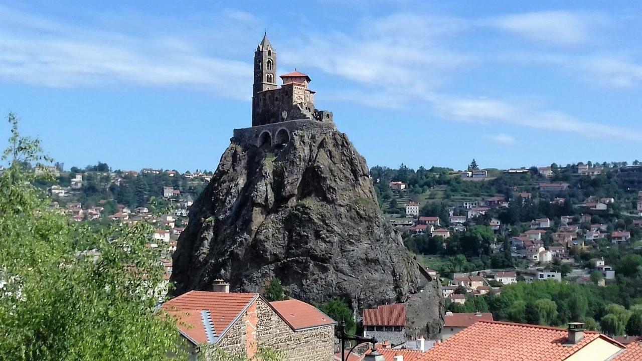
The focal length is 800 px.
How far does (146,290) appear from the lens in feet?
53.5

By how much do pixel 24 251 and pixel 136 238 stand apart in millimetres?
2272

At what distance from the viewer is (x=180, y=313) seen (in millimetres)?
23375

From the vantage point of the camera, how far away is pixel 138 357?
15.2 metres

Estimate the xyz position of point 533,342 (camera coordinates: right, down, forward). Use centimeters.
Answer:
(562, 428, 2116)

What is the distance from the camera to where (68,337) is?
14539mm

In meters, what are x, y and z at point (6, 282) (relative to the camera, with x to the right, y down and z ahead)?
(-6.43, 2.08, 16.39)

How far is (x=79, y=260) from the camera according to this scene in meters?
16.5

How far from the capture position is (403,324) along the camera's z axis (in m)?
77.6

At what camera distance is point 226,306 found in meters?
25.2

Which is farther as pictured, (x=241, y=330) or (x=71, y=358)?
(x=241, y=330)

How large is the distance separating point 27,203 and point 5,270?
9.75 ft

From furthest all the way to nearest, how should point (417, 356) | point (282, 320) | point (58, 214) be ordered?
point (282, 320), point (417, 356), point (58, 214)

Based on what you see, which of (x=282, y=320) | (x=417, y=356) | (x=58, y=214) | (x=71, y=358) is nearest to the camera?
(x=71, y=358)

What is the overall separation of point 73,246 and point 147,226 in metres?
2.37

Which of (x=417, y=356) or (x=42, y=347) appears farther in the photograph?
(x=417, y=356)

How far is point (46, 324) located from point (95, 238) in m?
2.23

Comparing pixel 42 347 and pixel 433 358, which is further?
pixel 433 358

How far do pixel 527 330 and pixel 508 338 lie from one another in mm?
610

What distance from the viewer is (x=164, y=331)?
1608cm

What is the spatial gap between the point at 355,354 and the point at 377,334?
34.9 m

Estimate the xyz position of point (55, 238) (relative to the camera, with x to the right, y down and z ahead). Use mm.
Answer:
(-6007, 1313, 18172)

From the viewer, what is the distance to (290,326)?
93.7ft
